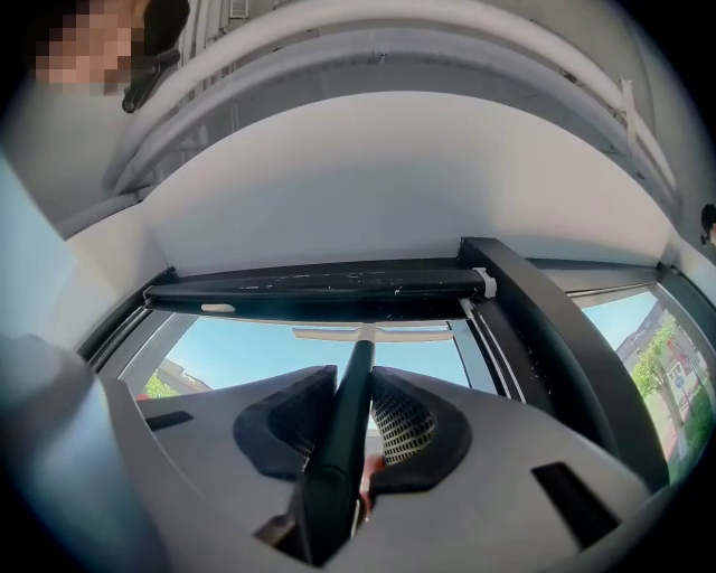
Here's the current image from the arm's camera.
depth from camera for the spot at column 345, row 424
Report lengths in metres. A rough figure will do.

0.08 m

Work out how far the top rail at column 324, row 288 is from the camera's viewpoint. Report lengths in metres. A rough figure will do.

0.22 m

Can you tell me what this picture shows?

A fisheye view shows a grey gripper with black, mesh-lined jaws around a dark bar, in front of windows with blue sky and greenery outside and pale curved rails on the far side.

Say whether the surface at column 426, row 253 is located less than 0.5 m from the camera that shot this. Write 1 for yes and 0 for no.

1

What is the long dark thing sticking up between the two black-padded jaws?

It looks like a dark pole or bar held between the gripper's jaws.

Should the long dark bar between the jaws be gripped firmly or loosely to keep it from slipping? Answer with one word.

Firmly

